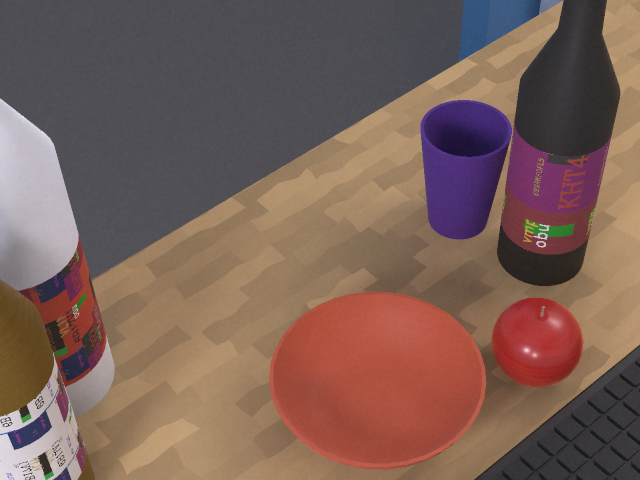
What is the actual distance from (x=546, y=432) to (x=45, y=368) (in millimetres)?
373

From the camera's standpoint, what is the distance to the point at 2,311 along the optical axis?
0.633m

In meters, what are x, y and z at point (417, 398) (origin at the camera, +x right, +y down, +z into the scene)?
(0.077, 0.125, 0.840)

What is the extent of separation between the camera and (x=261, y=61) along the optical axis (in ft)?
8.435

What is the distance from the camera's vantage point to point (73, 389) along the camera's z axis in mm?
819

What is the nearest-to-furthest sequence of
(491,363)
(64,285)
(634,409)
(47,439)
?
(47,439), (64,285), (634,409), (491,363)

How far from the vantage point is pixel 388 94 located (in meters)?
2.470

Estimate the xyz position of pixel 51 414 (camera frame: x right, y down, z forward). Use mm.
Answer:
(-175, 114, 695)

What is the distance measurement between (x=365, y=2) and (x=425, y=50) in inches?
9.93

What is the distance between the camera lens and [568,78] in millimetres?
777

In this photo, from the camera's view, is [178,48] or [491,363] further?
[178,48]

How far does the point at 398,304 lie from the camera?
864 millimetres

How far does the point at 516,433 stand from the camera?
81.9 cm

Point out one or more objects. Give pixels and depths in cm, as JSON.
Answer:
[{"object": "cup", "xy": [460, 177], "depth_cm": 89.6}]

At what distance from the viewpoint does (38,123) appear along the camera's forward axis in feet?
7.980

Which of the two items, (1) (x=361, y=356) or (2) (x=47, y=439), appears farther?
(1) (x=361, y=356)

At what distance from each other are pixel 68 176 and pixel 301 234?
4.720 feet

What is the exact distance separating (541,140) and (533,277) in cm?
15.1
